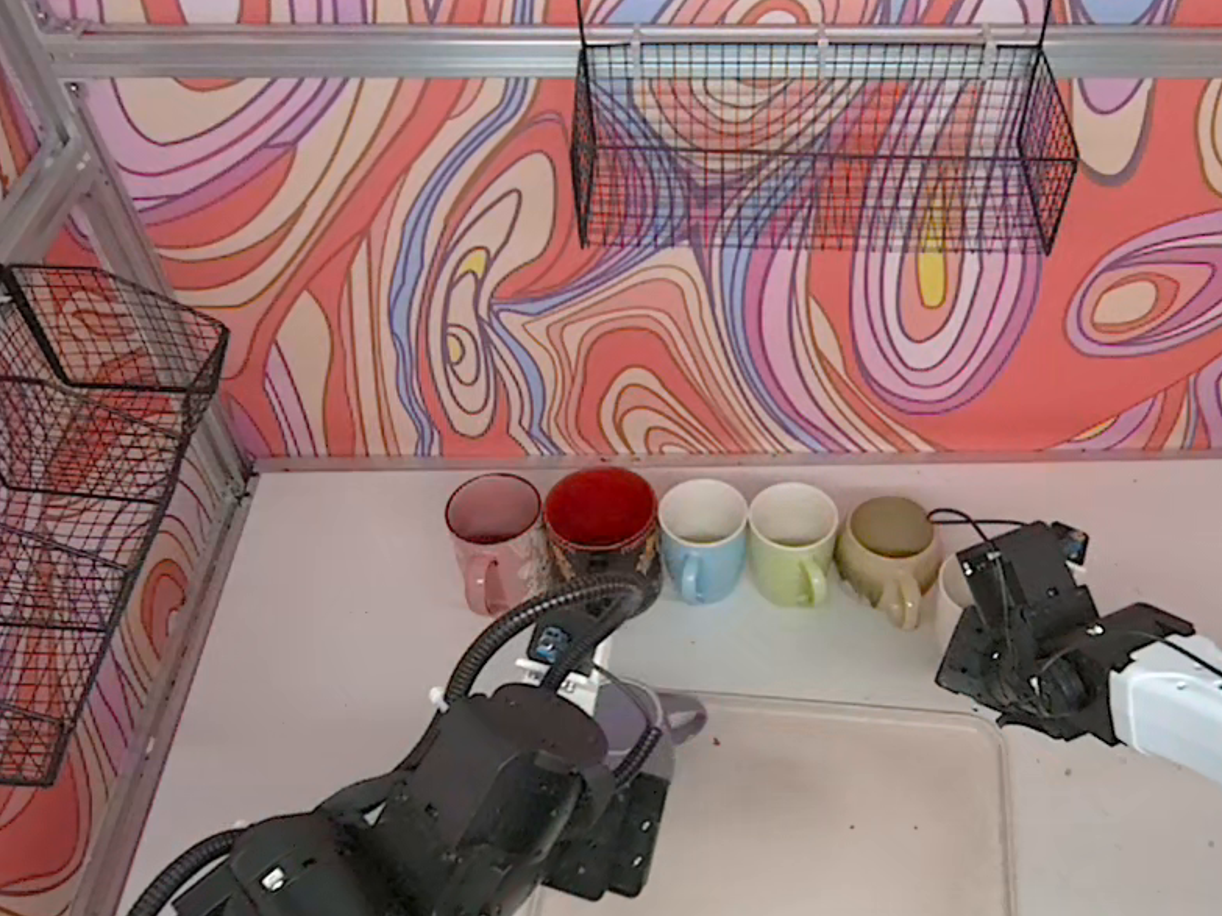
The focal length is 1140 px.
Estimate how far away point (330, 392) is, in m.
1.195
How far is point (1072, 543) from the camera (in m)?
0.836
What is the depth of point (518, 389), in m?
1.200
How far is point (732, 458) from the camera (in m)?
1.266
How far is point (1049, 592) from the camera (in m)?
0.731
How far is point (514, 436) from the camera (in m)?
1.241
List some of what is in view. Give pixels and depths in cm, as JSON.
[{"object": "green mug", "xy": [787, 526], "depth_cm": 107.0}, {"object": "beige ceramic teapot", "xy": [891, 557], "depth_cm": 103.2}, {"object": "beige plastic tray", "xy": [854, 855], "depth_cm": 95.3}]
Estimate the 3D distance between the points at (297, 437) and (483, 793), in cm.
90.1
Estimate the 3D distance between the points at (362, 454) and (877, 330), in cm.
57.6
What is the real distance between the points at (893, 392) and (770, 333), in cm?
15.7
